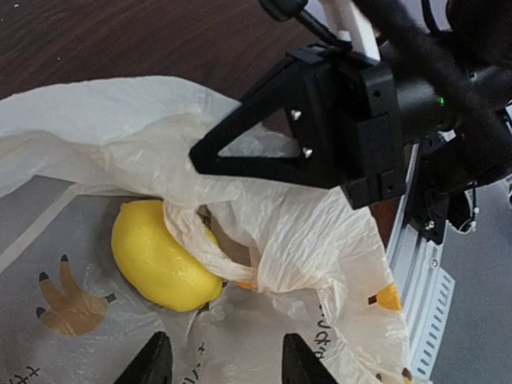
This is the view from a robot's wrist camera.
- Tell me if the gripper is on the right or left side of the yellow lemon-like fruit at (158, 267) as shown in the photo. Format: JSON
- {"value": "right"}
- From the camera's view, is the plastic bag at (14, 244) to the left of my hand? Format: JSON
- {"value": true}
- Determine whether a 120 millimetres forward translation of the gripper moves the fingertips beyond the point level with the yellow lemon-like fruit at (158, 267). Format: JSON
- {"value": true}
